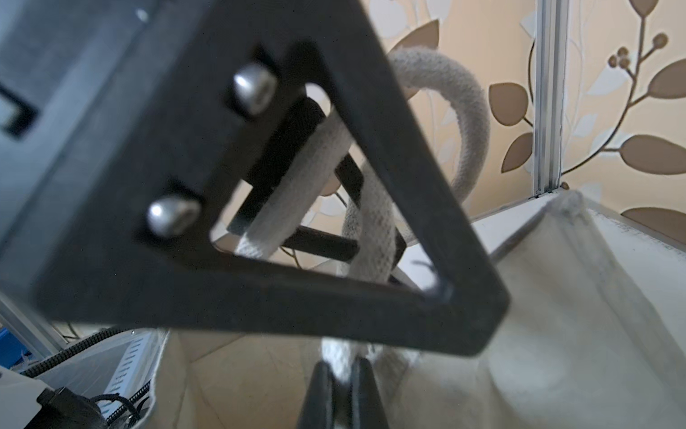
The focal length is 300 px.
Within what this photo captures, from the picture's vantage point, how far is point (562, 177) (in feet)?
2.00

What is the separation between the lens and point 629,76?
1.411ft

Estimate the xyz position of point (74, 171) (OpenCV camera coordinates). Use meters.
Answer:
(-0.038, -0.006, 0.042)

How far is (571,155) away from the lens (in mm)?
571

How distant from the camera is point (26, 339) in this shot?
556 millimetres

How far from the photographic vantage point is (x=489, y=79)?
541mm

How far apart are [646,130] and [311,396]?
593 mm

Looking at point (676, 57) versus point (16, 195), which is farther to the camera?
point (676, 57)

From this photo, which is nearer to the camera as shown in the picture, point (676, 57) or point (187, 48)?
point (187, 48)

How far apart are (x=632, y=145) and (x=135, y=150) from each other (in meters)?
0.63

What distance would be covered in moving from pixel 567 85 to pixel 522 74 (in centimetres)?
7.7

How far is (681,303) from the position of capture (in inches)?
13.68

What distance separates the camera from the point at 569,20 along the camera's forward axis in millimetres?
488

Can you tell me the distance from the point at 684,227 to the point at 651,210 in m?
0.04

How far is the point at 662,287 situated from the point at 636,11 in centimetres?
33.9

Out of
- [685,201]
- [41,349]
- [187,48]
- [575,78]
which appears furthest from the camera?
[41,349]

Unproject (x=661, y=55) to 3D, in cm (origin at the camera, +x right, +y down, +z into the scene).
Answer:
(41.3, -19.3, 38.4)

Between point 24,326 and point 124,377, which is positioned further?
point 24,326

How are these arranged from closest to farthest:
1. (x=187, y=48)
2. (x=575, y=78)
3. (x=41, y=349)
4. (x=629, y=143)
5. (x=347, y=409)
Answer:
(x=187, y=48) < (x=347, y=409) < (x=629, y=143) < (x=575, y=78) < (x=41, y=349)

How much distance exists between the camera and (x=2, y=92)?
44mm

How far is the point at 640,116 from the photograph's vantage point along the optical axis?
433mm

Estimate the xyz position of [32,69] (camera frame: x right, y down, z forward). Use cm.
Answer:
(-4.6, -2.0, 4.5)

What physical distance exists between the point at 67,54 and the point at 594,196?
0.71m
